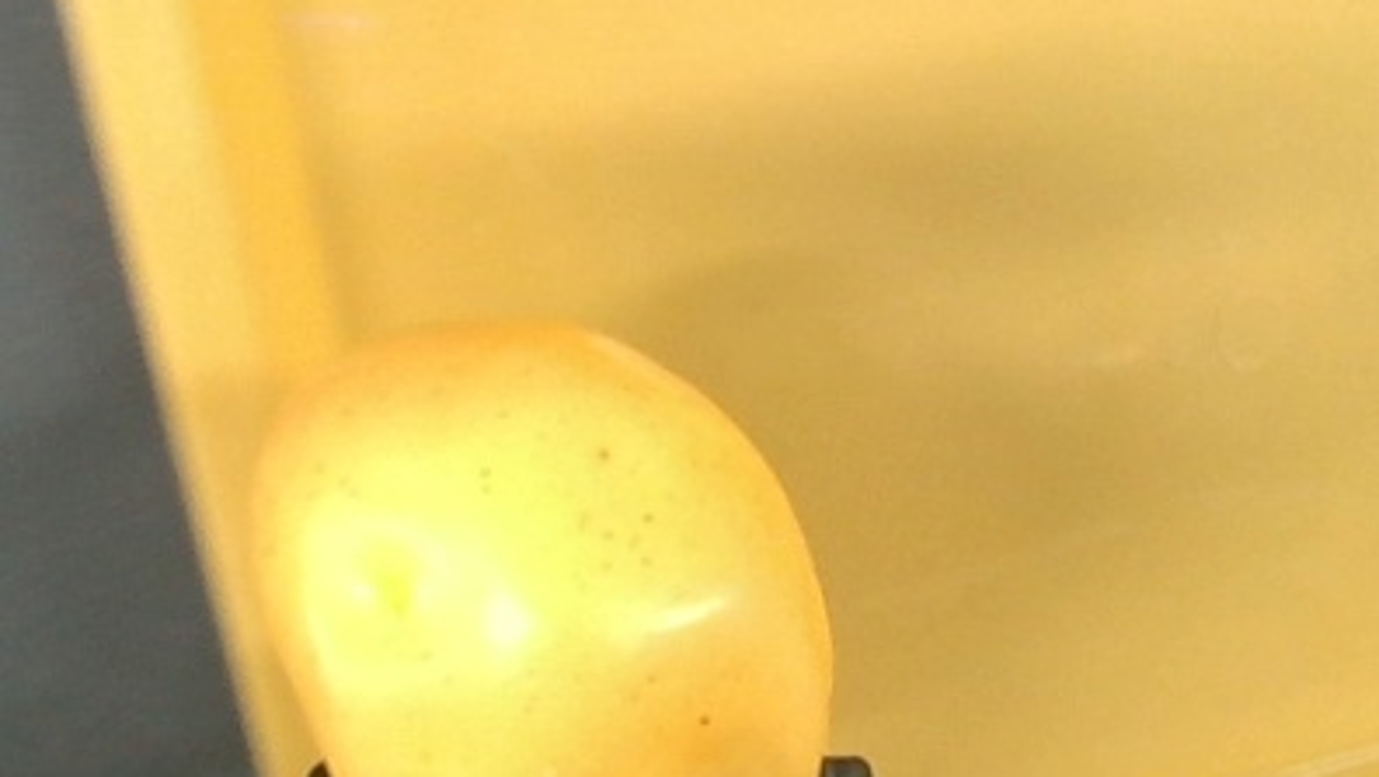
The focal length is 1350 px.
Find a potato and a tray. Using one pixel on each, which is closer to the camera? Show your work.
Potato: at (548, 604), depth ≈ 12.3 cm
Tray: at (1136, 33), depth ≈ 24.4 cm
Compare the depths: 12.3 < 24.4
Answer: potato
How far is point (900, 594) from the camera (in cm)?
26.3
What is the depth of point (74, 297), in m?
0.216
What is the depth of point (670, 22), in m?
0.223
